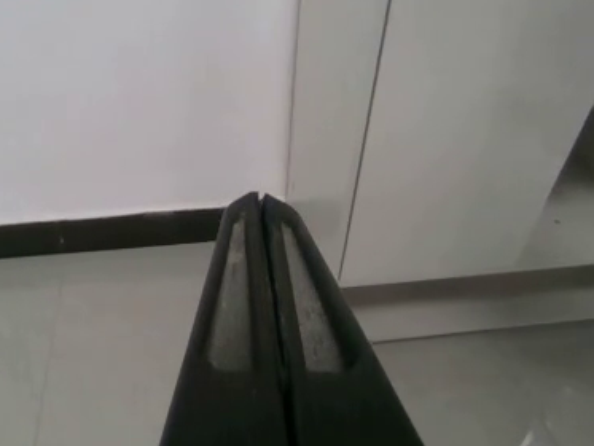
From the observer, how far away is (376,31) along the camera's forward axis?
515mm

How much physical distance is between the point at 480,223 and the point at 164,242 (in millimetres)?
528

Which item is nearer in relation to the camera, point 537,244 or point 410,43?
point 410,43

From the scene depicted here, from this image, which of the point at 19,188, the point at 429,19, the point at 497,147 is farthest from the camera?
the point at 19,188

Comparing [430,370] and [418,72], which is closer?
[418,72]

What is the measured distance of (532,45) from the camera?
0.576m

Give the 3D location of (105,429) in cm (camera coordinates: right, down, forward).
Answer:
(-27.1, 29.3, 69.3)

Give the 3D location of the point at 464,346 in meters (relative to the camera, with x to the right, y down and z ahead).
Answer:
(0.268, 0.203, 0.891)

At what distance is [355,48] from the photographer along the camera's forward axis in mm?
531

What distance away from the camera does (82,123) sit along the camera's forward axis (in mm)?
771

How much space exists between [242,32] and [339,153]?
0.281 meters

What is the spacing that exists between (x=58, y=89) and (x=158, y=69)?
15.4 cm

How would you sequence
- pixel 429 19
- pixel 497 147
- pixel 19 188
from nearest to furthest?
pixel 429 19, pixel 497 147, pixel 19 188

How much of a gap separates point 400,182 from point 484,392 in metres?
0.393

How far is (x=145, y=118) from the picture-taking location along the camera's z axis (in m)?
0.797

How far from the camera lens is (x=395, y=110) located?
1.894ft

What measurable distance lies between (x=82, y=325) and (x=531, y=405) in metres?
0.708

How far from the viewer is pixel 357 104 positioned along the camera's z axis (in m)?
0.563

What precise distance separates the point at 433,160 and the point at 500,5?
0.575 feet

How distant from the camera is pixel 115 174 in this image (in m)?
0.838

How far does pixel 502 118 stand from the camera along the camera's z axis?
2.063 feet

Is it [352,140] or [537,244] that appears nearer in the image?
[352,140]

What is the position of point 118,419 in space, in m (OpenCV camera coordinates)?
(-0.256, 0.283, 0.705)
